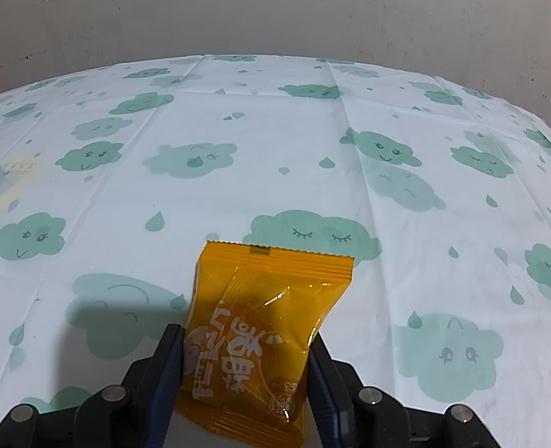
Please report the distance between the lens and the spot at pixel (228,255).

Close to 130 mm.

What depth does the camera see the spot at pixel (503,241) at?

Roughly 177 mm from the viewpoint.

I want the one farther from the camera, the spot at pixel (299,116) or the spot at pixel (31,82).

The spot at pixel (31,82), it's more distant.

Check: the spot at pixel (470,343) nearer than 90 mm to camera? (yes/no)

No.

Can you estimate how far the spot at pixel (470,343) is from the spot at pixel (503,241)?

Around 90 mm.

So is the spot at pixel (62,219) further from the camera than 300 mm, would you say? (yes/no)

No.

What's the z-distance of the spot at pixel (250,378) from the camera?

Roughly 93 mm from the viewpoint.

